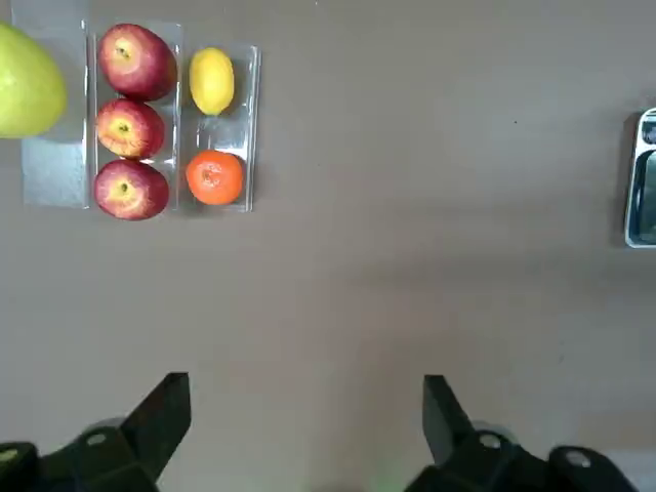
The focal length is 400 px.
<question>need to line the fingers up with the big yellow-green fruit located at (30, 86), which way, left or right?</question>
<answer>left</answer>
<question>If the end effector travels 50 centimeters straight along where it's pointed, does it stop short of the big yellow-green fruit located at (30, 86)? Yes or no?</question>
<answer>No</answer>
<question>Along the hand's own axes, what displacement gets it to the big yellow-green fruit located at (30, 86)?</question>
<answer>Left: 29.0 centimeters, up: 18.2 centimeters and forward: 25.1 centimeters</answer>
